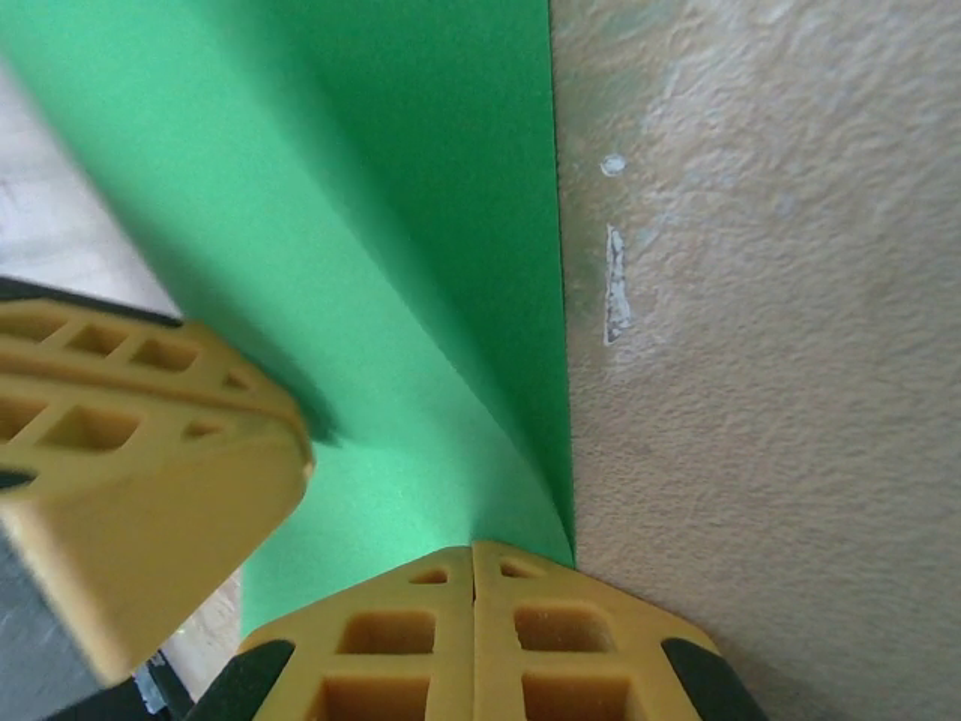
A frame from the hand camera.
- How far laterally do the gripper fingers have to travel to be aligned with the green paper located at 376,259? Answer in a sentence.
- The side offset from the fingertips to the green paper located at 376,259 works out to 0.6 inches to the left.
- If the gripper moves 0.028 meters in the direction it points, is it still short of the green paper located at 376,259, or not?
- Nope.
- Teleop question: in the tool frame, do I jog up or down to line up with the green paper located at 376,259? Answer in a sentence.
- In the end effector's frame, the vertical direction toward the green paper located at 376,259 is up.
